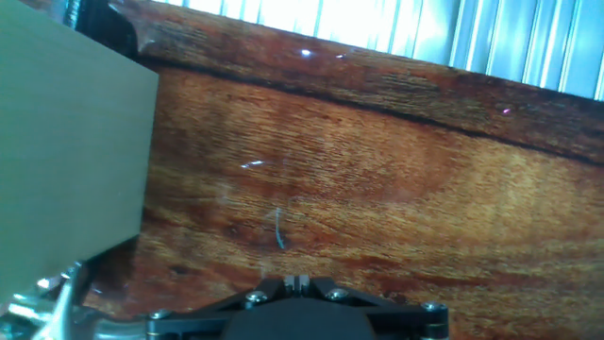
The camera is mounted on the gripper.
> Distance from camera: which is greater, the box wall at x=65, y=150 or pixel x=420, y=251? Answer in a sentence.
I'd go with pixel x=420, y=251.
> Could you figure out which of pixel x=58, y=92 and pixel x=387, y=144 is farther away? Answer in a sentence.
Pixel x=387, y=144 is more distant.
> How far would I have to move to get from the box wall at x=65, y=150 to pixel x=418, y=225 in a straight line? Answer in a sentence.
I get 33.0 cm.
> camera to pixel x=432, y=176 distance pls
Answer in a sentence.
It's 44.6 cm away.
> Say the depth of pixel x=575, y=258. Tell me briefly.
Roughly 44.9 cm from the viewpoint.
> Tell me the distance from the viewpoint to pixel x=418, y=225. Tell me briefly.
Roughly 44.7 cm from the viewpoint.
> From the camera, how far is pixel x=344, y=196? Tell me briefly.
Roughly 44.7 cm.
